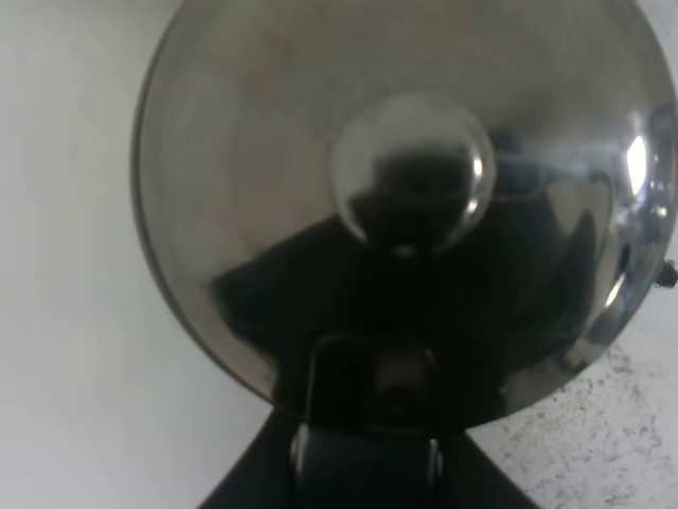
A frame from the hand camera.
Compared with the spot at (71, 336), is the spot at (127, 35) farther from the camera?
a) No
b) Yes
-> a) No
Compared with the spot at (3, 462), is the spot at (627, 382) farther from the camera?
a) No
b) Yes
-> a) No
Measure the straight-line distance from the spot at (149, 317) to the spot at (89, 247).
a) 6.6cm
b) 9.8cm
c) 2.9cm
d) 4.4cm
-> c) 2.9cm
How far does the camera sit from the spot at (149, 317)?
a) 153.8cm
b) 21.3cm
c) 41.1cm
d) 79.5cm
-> b) 21.3cm
